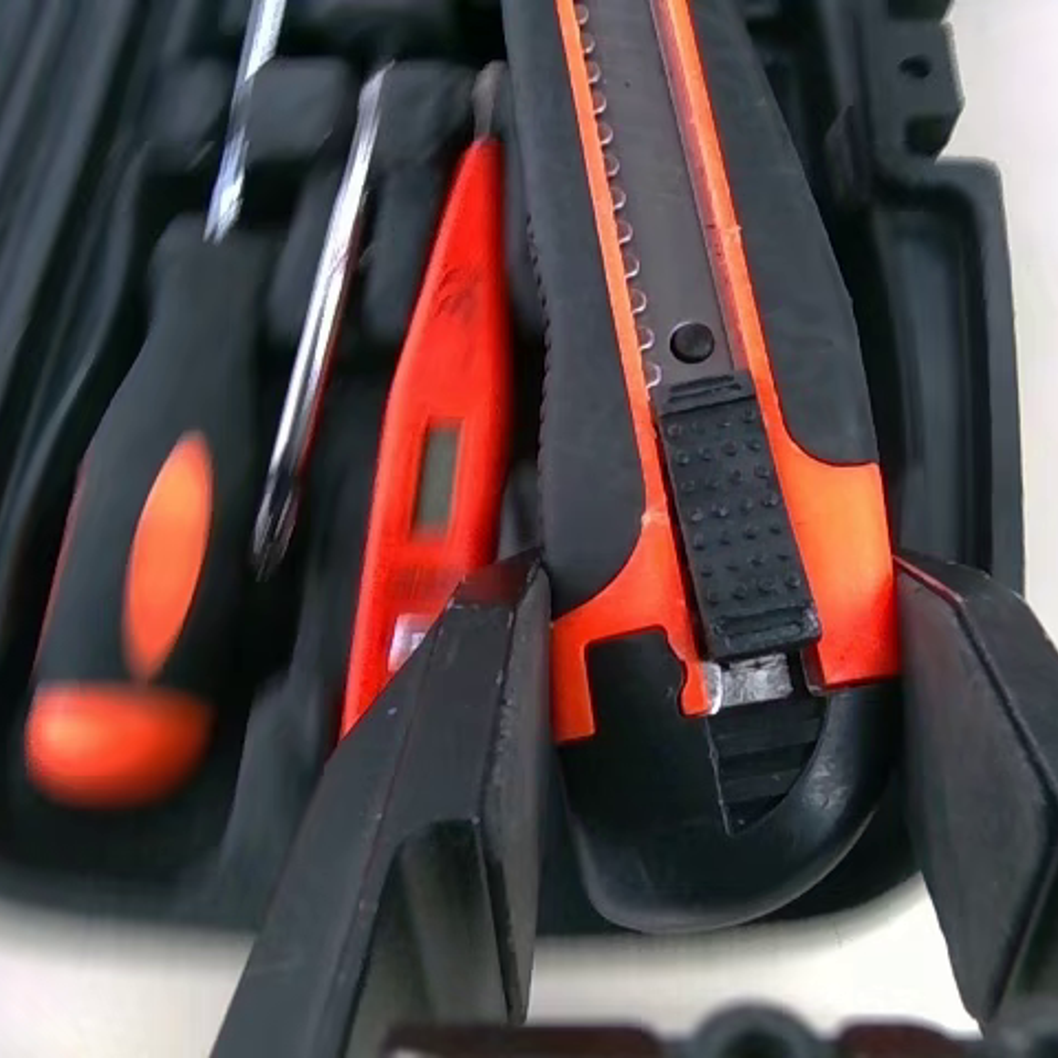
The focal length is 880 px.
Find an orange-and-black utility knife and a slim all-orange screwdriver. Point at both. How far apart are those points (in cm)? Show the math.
Orange-and-black utility knife: pixel (697, 463), depth ≈ 8.7 cm
Slim all-orange screwdriver: pixel (430, 463), depth ≈ 12.1 cm
Offset in the image plane ≈ 3.5 cm
Depth offset = 12.1 - 8.7 = 3.4 cm
Straight-line distance = √(offset in the image plane² + depth offset²) = √(3.5² + 3.4²) = 4.9 cm
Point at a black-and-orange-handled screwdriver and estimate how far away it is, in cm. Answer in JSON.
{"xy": [148, 530], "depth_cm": 11.6}
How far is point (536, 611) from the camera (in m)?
0.082
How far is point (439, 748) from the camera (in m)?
0.062
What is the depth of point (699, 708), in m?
0.082
